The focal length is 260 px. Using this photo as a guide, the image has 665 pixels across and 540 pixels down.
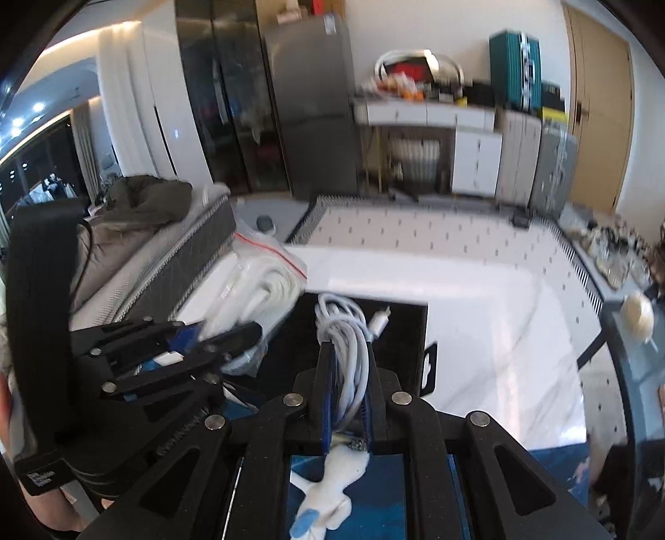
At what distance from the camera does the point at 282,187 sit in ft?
6.605

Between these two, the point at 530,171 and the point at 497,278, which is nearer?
the point at 497,278

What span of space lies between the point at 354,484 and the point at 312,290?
0.876 ft

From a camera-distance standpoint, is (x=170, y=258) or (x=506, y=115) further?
(x=506, y=115)

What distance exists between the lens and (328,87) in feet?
4.108

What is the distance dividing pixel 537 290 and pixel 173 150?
9.119ft

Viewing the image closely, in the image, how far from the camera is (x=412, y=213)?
1.604 m

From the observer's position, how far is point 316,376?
9.5 cm

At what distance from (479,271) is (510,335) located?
121mm

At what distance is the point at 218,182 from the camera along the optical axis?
204.7cm

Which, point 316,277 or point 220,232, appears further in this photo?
point 220,232

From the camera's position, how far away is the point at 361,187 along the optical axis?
183.1cm

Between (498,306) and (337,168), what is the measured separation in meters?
1.649

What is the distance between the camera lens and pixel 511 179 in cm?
141.3

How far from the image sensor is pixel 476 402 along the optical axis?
0.224 meters

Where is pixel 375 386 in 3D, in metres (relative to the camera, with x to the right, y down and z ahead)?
(0.012, 0.037, 0.090)

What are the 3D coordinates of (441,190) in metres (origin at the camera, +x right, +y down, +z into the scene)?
(0.731, -0.731, 1.729)
